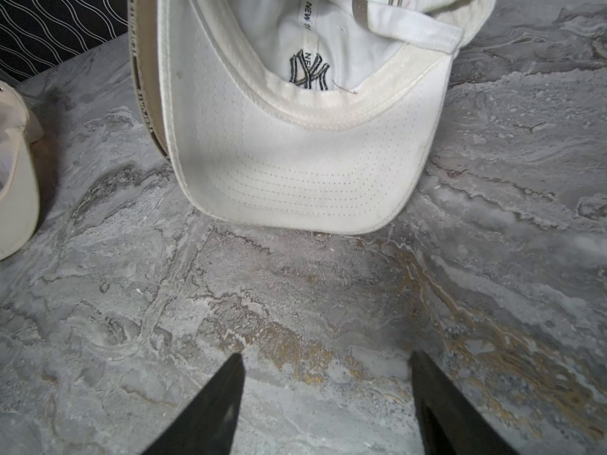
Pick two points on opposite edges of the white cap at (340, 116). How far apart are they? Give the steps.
Physical size ≈ 17.1 cm
Edge pixels: (162, 116), (439, 116)
Size in pixels = 439 - 162 = 277 px
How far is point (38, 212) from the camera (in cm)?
36.1
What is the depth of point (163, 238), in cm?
28.0
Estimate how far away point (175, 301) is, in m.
0.245
